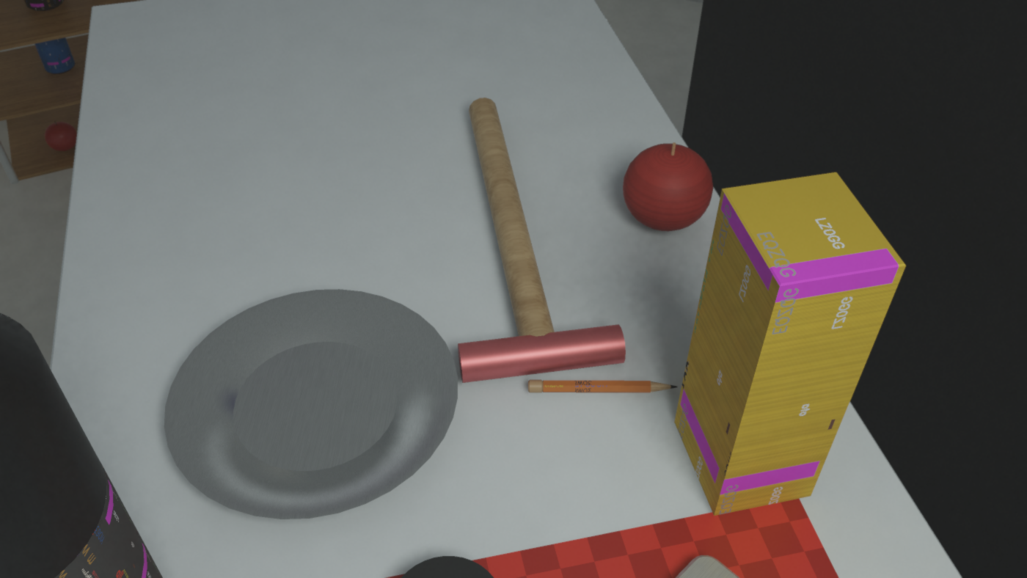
Is the pencil at column 596, row 386 at a shallower depth than the box at column 780, row 337?
[A] Yes [B] No
Answer: [B]
Who's farther from the camera here, the plate at column 311, row 404 or point column 196, row 577?
[A] point column 196, row 577 [B] the plate at column 311, row 404
Answer: [B]
So which is further, the hammer at column 524, row 282 or point column 210, row 519?
[A] the hammer at column 524, row 282 [B] point column 210, row 519
Answer: [A]
Work out how far point column 968, row 122 is from the camera's viewpoint.
[A] 160 cm [B] 344 cm [C] 736 cm [D] 75 cm
Answer: [D]
